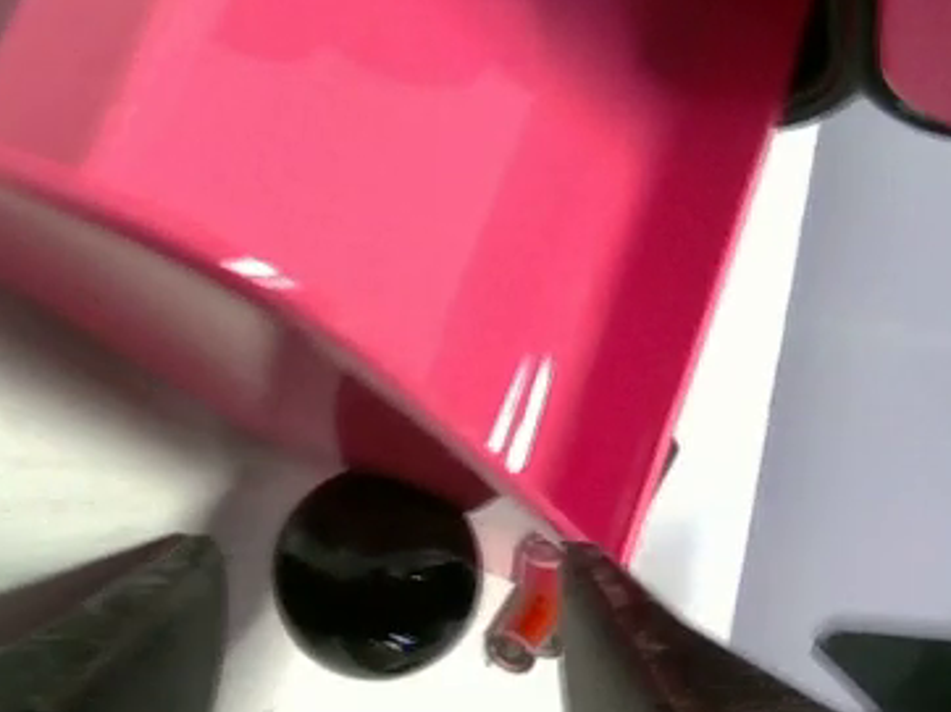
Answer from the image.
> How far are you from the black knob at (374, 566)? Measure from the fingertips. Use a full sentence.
The Euclidean distance from the gripper fingertips to the black knob at (374, 566) is 0.9 cm.
